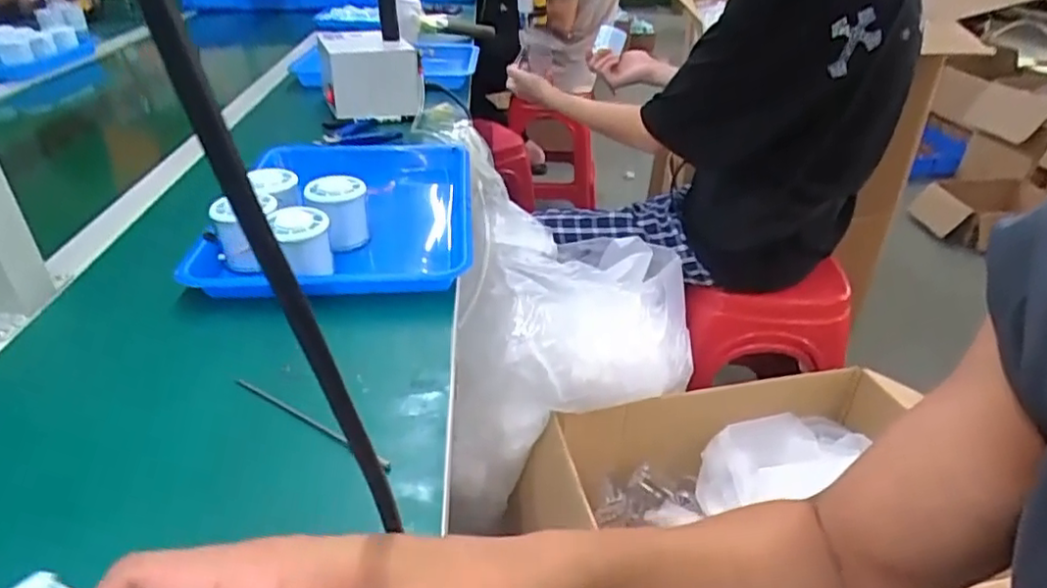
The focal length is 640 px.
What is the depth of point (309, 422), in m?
0.432
